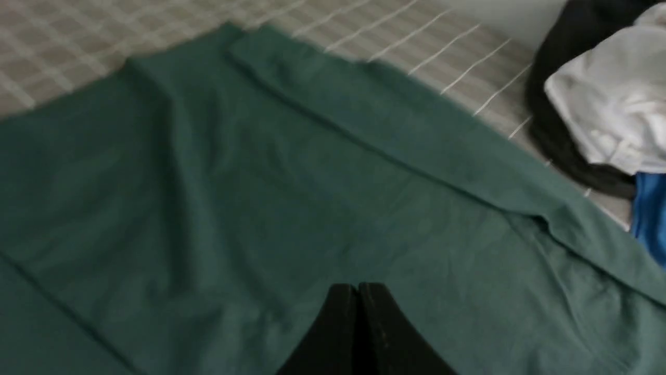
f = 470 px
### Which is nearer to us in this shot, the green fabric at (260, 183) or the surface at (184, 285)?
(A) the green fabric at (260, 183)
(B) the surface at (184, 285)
B

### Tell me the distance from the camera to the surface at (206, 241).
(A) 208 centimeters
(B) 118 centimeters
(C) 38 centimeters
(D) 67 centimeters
C

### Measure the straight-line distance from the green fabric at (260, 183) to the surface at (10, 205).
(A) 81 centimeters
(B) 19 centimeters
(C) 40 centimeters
B

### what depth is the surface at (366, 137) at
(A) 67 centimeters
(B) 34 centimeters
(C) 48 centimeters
C

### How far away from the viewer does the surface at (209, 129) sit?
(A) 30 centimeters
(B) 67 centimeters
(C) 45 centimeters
C

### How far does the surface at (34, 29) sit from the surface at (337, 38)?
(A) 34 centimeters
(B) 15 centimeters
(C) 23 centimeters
A

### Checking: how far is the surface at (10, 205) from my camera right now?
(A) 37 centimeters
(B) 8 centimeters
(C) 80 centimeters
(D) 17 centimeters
A

